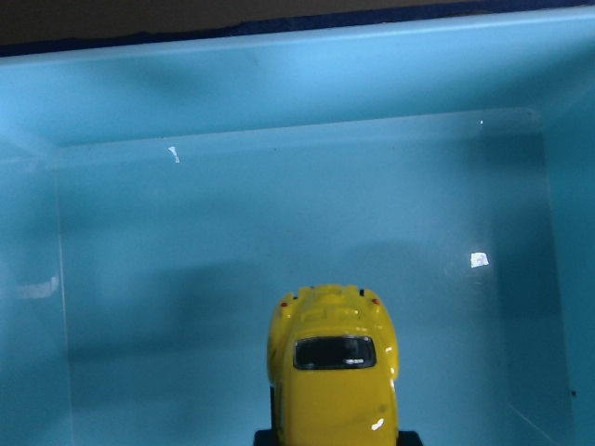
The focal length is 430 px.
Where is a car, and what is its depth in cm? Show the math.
Location: (331, 347)
Endpoints: (268, 365), (398, 365)
Apparent size = 398 − 268 = 130 px
Real size ≈ 4.2 cm
Depth = focal length × real size / apparent size = 430 × 4.2 / 130 = 13.9 cm
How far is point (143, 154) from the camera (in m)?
0.26
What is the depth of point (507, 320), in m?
0.26
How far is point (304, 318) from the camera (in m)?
0.14
